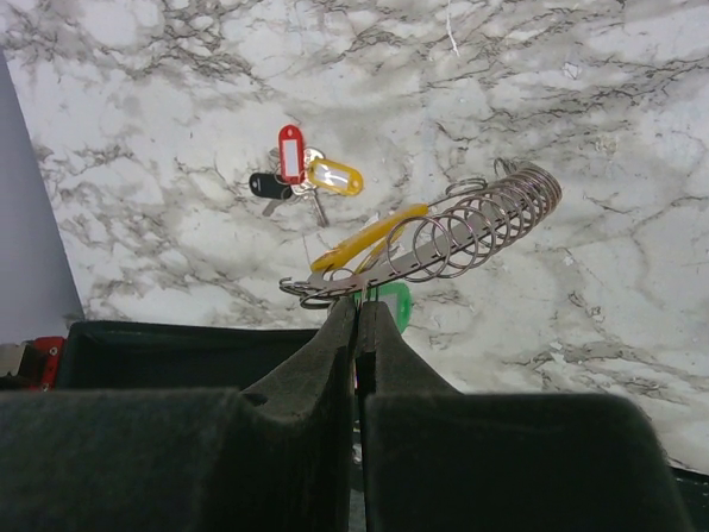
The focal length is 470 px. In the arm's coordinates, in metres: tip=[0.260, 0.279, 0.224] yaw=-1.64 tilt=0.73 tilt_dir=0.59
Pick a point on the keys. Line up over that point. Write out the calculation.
Keys: pixel (299, 173)
Going straight down, the gripper lands at: (512, 193)
Error right in the picture: about -0.174 m
Error up in the picture: about 0.002 m
Picture right, in the arm's axes = (cos(yaw), sin(yaw)) = (cos(-1.64), sin(-1.64)) = (-0.069, -0.998)
Picture up, in the arm's axes = (-sin(yaw), cos(yaw)) = (0.998, -0.069)
Move = error right * picture right + error up * picture up = -0.174 * (-0.069, -0.998) + 0.002 * (0.998, -0.069) = (0.014, 0.174) m
Target = tip + move = (0.260, 0.279) + (0.014, 0.174) = (0.274, 0.453) m
Length of the move = sqrt(0.014^2 + 0.174^2) = 0.175 m
Lined up before the move (within 0.02 m)? 0.175 >= 0.02, so no
